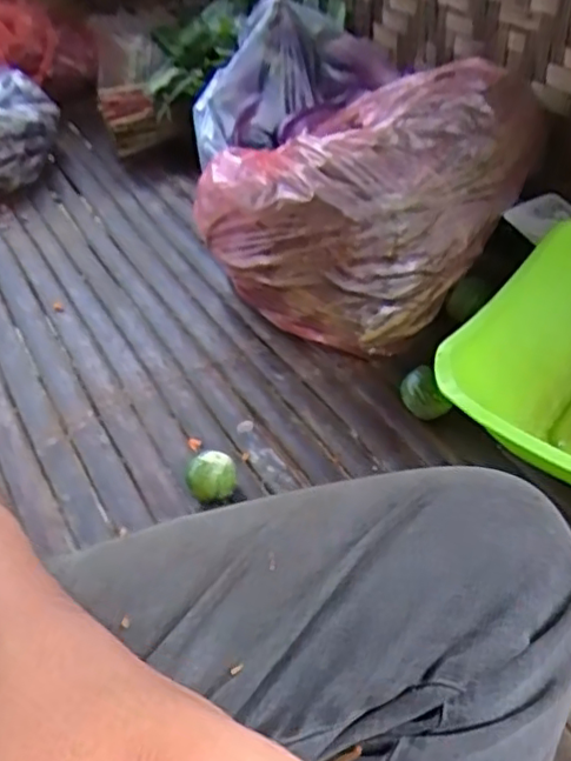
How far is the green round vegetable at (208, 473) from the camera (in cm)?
54.7
